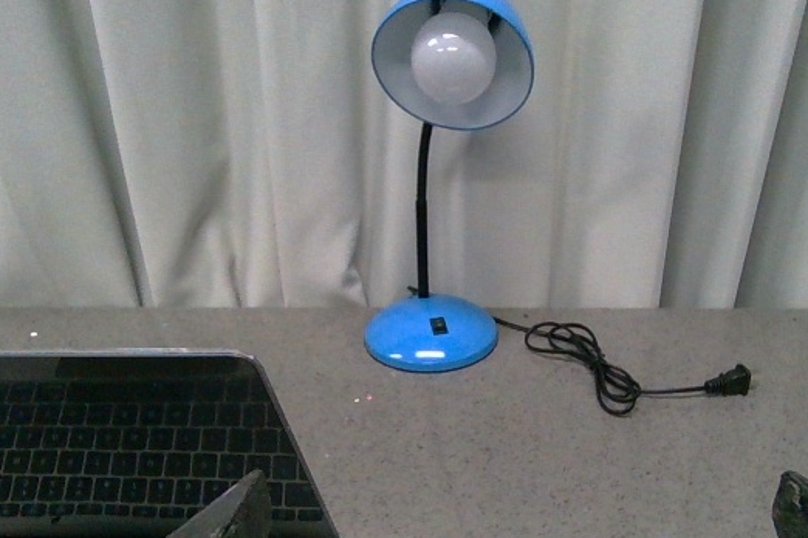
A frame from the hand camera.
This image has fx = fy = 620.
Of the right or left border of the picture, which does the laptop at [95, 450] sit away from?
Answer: Right
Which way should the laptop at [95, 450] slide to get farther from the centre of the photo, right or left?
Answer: Left
